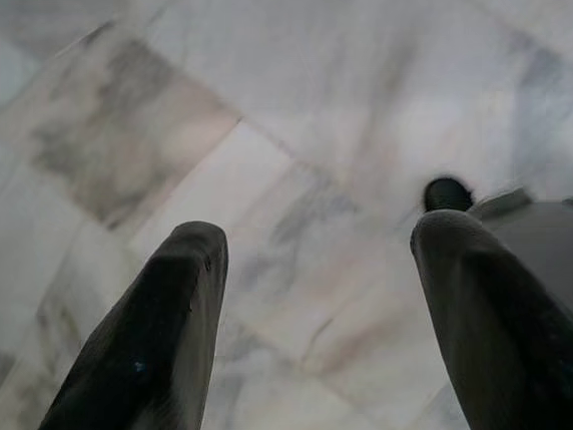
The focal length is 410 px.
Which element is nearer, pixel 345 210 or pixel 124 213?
pixel 345 210

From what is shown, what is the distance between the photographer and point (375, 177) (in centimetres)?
61.4

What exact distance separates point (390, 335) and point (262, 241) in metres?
0.245

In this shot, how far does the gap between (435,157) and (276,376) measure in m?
0.425

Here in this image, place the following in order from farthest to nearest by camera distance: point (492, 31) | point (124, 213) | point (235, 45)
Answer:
point (124, 213) > point (235, 45) > point (492, 31)

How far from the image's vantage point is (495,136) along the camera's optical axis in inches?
22.89

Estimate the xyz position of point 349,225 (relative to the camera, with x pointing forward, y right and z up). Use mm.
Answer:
(627, 97, -15)

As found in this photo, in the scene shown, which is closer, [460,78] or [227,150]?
[460,78]

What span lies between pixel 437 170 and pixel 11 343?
87.7cm

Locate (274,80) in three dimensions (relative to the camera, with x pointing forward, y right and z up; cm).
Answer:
(63.1, -1.7, 20.7)

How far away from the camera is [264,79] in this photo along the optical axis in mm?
633

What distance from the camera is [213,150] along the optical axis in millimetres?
659

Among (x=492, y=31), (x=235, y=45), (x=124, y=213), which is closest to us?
(x=492, y=31)

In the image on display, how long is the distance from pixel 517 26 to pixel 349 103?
25.5 cm

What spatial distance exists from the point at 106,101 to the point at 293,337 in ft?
1.638

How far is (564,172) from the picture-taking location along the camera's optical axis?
56.9 cm

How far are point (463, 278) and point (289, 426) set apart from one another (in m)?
0.688

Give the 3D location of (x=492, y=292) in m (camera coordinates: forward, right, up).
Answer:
(0.067, 0.034, -0.013)

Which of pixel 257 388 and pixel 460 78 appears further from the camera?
pixel 257 388

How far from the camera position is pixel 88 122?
2.309 feet

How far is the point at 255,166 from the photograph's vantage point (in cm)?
64.8

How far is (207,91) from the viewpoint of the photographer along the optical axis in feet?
2.141

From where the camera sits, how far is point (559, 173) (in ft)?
1.872
